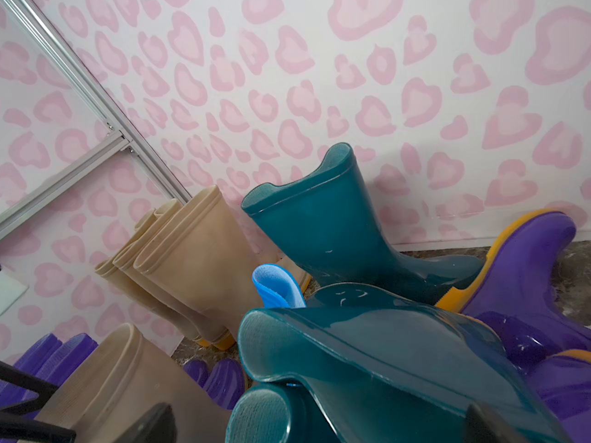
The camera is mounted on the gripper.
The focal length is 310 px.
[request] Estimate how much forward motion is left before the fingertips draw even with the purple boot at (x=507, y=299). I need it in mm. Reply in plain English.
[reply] 232mm or so.
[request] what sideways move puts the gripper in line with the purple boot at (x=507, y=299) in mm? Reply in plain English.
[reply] 220mm right, more or less.
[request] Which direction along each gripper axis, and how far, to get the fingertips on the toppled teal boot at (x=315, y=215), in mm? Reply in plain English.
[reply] Move 4mm left, 51mm down and 290mm forward.
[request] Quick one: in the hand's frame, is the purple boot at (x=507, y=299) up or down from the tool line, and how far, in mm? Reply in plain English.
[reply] Move 125mm down.
